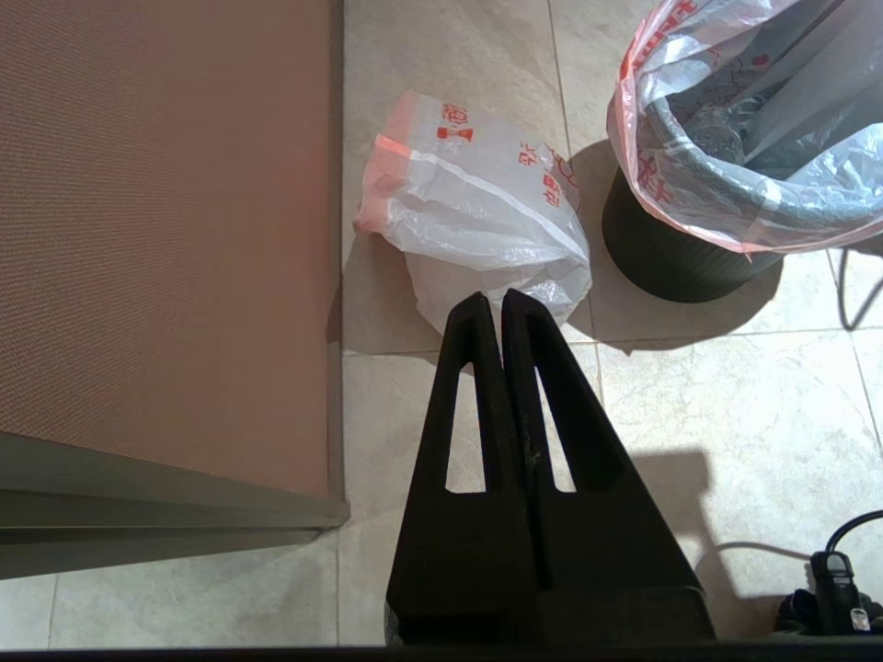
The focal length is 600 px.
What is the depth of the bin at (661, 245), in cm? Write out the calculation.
Actual size ≈ 17.4 cm
Edges: (603, 214), (738, 287)
Size in the image = √((738 − 603)² + (287 − 214)²) = 153 px
Depth = focal length × actual size ÷ size in the image = 600 × 17.4 ÷ 153 = 68.2 cm
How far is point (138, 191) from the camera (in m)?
0.282
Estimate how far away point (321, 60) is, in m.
0.742
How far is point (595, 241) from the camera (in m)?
0.773
